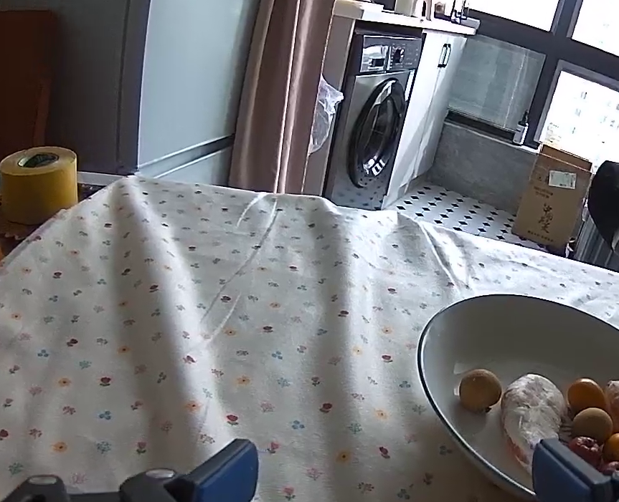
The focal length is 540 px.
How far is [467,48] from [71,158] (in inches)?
106.25

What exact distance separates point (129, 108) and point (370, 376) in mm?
817

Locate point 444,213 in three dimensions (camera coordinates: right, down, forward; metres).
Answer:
(0.657, -0.190, 2.566)

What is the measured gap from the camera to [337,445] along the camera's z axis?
0.279 meters

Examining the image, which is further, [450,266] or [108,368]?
[450,266]

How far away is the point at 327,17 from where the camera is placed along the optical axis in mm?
1261

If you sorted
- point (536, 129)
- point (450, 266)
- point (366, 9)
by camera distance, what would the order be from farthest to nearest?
point (536, 129) → point (366, 9) → point (450, 266)

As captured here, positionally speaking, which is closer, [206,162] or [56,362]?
[56,362]

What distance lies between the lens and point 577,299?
477 millimetres

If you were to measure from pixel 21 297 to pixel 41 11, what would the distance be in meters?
0.869

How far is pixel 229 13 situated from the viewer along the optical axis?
107.5cm

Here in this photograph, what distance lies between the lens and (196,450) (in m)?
0.251

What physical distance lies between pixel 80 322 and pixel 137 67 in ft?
2.346

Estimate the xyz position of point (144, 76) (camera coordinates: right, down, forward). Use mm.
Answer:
(-314, -328, 930)

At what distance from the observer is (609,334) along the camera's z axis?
35.8 centimetres

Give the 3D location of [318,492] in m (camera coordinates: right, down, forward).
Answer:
(0.002, 0.122, 0.252)

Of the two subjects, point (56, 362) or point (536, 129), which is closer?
point (56, 362)

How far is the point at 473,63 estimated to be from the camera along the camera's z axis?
2.749 m

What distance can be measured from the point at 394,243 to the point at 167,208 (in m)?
0.227

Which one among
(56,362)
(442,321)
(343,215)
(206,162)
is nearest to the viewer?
(56,362)

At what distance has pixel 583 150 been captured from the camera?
2.600 meters

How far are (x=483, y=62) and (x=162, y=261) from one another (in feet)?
9.059

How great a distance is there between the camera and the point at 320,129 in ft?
5.271
